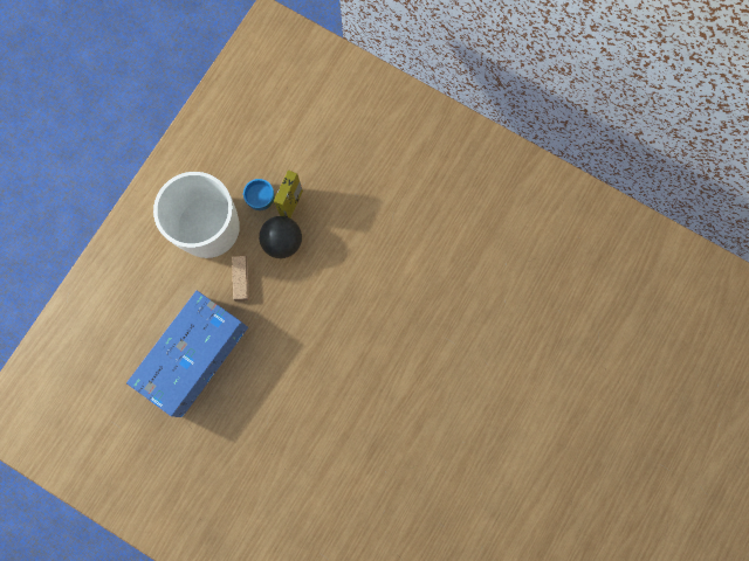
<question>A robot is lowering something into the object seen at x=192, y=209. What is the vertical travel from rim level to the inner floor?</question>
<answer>8.3 cm</answer>
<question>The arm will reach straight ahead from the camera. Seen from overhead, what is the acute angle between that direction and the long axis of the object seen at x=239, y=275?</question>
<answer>4 degrees</answer>
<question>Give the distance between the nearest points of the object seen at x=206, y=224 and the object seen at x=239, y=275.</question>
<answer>1.3 cm</answer>
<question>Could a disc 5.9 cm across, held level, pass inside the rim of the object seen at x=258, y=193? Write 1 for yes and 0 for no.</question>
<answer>0</answer>
